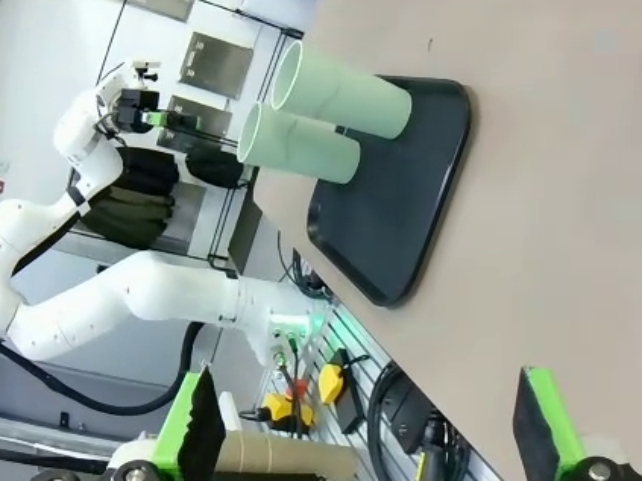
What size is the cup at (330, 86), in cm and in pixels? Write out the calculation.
Physical size: about 17.0 cm
Edges: (278, 72), (409, 108)
Size in pixels = sqrt((409 - 278)^2 + (108 - 72)^2) = 136 px
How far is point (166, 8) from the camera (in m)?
3.810
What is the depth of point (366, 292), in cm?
63.7
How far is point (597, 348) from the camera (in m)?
0.358
